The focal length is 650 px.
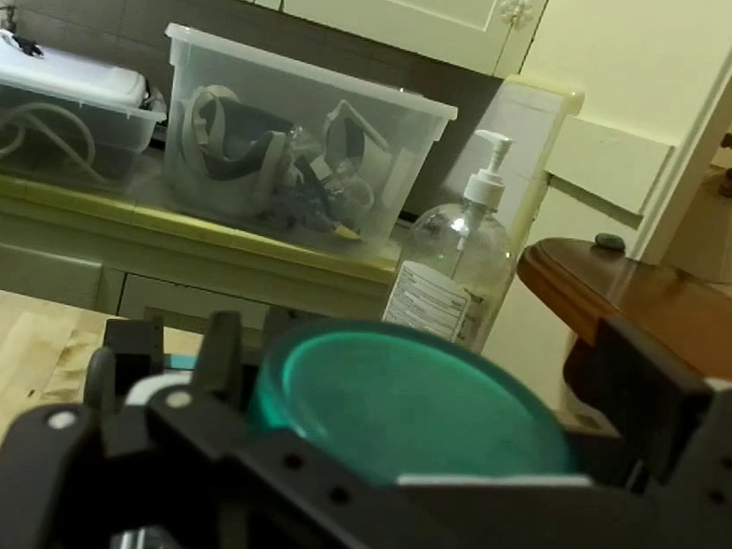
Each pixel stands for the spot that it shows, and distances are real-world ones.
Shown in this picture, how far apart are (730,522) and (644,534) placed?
1.2 cm

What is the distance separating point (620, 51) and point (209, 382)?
3.211 ft

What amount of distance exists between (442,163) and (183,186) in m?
0.571

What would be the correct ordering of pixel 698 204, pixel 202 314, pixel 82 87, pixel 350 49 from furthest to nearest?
1. pixel 698 204
2. pixel 350 49
3. pixel 202 314
4. pixel 82 87

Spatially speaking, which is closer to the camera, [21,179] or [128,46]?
[21,179]

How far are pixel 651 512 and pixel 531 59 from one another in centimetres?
122.3

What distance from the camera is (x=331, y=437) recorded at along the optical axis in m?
0.131

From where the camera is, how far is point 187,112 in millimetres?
942

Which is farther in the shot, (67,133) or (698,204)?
(698,204)

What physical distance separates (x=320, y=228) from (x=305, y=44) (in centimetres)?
43.7

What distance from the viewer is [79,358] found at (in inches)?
20.20

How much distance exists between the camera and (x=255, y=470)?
0.088m

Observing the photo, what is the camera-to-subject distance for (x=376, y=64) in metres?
1.284

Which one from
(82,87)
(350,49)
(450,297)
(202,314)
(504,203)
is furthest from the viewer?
(350,49)

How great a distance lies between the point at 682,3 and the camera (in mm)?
855

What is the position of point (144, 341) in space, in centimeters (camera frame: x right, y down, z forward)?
(-16.9, 5.1, 48.0)

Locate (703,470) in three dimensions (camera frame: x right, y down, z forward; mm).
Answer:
(46, 27, 96)

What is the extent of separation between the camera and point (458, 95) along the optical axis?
1.286 meters

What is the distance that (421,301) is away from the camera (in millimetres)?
539

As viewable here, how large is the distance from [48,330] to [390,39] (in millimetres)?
847

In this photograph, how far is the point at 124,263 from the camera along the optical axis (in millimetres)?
973

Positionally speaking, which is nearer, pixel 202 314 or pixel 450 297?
pixel 450 297

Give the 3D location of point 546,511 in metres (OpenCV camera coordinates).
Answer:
(0.025, 0.033, 0.095)
